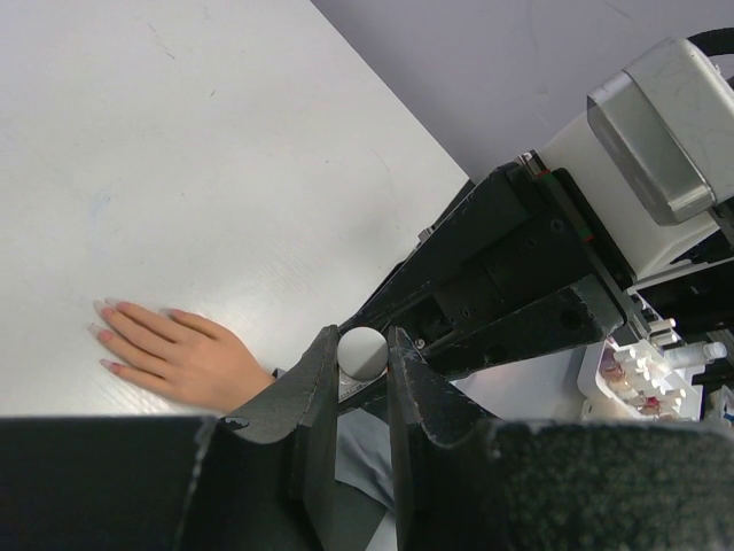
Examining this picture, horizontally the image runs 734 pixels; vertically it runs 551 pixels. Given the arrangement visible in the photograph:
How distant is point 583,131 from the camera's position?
0.152 m

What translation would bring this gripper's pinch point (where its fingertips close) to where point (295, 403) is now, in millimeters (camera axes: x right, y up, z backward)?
(-12, -5, 65)

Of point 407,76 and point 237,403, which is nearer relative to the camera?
point 237,403

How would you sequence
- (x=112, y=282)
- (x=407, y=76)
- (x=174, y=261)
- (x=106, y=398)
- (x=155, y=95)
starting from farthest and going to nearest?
(x=407, y=76)
(x=155, y=95)
(x=174, y=261)
(x=112, y=282)
(x=106, y=398)

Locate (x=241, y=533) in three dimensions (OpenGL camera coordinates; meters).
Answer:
(-0.012, -0.024, -0.043)

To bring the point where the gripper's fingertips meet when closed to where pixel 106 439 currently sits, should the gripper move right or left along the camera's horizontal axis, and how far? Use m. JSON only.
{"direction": "left", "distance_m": 0.018}

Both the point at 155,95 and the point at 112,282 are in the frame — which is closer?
the point at 112,282

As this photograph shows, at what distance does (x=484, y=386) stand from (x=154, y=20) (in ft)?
2.205

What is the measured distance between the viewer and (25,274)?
42.0 centimetres

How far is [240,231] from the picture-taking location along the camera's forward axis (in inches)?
21.43

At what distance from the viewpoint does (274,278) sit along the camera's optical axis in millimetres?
548

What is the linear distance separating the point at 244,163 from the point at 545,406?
0.579 meters

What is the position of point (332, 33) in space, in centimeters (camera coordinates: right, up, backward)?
(-6.3, 41.1, -73.9)

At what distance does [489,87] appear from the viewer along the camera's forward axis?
0.734m

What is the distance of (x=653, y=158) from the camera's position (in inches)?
4.45

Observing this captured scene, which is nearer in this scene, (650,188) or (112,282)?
(650,188)

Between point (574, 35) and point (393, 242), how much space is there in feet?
1.258

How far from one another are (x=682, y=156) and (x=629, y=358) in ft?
2.500

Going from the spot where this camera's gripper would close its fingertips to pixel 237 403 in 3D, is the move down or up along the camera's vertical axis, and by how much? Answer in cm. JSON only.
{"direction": "down", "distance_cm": 10.4}

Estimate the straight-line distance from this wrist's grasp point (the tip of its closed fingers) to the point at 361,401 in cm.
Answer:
6.4

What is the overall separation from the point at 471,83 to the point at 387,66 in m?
0.158

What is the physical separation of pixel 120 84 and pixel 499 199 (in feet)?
1.761

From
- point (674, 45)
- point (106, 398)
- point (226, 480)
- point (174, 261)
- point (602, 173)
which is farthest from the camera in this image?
point (174, 261)

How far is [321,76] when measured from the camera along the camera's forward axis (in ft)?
2.279

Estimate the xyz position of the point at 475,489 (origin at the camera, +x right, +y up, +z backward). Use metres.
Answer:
(0.008, -0.016, -0.034)

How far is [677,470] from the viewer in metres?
0.032

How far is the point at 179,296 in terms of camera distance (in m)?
0.484
